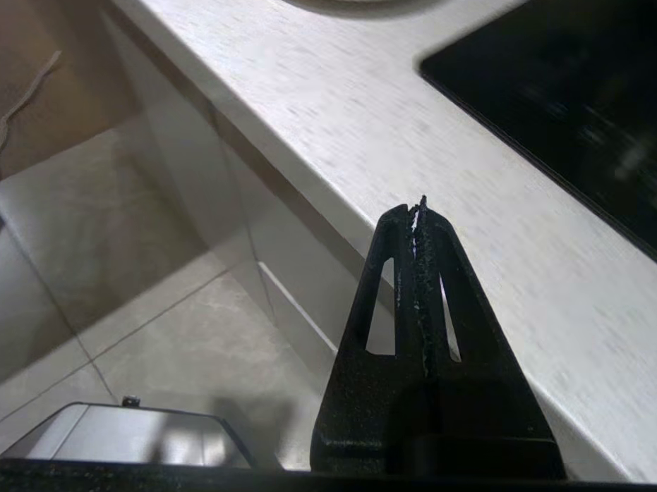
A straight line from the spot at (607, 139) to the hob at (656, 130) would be 3.4 centimeters long.
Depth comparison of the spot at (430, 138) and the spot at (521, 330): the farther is the spot at (430, 138).
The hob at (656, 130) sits 26.3 centimeters from the camera.
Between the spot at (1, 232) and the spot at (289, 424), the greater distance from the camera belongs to the spot at (1, 232).
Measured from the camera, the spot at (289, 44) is 31.3 centimeters away.
